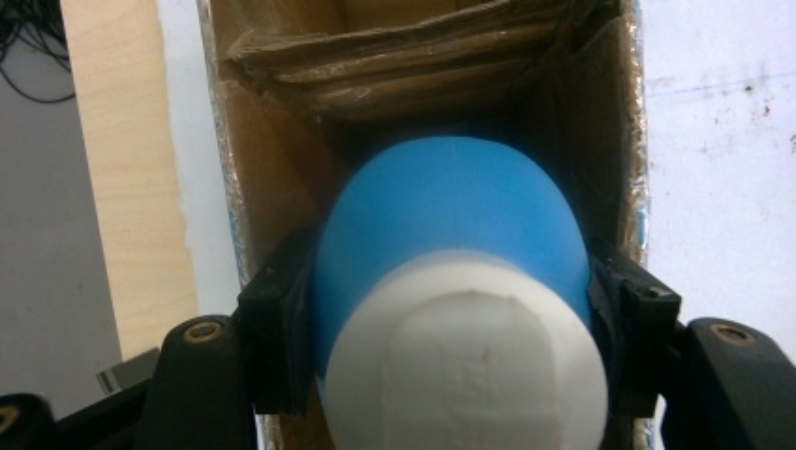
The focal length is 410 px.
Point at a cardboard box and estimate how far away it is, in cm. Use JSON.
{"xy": [346, 75], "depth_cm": 14.3}
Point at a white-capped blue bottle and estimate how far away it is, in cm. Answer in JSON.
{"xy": [460, 366], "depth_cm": 5.4}
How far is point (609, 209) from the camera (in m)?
0.085
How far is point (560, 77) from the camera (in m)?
0.132
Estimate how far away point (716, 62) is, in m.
0.243
